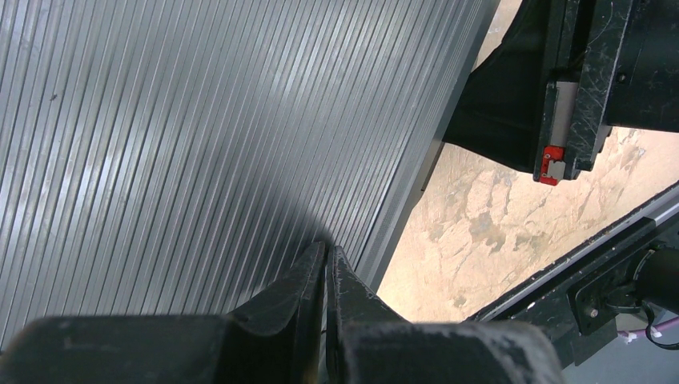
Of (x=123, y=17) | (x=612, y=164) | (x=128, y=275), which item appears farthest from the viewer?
(x=612, y=164)

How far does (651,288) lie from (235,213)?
0.436m

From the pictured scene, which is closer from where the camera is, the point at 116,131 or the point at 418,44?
the point at 116,131

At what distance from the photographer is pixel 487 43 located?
0.260 m

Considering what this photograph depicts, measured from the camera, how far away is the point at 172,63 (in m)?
0.116

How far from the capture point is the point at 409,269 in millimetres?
295

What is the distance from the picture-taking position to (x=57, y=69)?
0.107 m

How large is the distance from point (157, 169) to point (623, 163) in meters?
0.412

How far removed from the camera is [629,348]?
425 millimetres

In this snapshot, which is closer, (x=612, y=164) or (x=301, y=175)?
(x=301, y=175)

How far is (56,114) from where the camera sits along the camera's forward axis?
0.360ft

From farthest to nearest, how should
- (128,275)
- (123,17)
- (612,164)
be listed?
(612,164) > (128,275) > (123,17)

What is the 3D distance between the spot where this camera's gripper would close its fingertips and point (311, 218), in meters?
0.016

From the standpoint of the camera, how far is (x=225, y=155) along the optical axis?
12.8 cm

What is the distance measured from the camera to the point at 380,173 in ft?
0.491

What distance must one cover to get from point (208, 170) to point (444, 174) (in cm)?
20.1

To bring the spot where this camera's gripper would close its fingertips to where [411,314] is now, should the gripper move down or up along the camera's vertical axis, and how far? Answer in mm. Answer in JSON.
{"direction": "down", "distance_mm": 84}

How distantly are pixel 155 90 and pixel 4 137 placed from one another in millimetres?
47

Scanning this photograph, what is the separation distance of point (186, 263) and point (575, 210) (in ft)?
1.168

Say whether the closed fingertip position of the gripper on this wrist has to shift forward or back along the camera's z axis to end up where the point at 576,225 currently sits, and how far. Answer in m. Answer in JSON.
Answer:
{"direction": "forward", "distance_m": 0.198}

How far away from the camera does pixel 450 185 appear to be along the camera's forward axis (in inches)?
11.20

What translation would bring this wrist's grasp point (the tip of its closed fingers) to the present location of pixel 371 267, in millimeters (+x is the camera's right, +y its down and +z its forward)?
(20, 10, 13)

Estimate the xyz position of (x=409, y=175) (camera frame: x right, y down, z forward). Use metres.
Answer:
(0.029, -0.008, 0.155)

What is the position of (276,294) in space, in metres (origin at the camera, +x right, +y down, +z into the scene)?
(-0.017, 0.026, 0.089)

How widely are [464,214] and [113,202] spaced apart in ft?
0.839

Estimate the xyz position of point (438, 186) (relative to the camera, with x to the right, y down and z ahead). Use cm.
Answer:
(7.7, -0.5, 28.1)

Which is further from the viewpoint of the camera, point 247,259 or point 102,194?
point 247,259
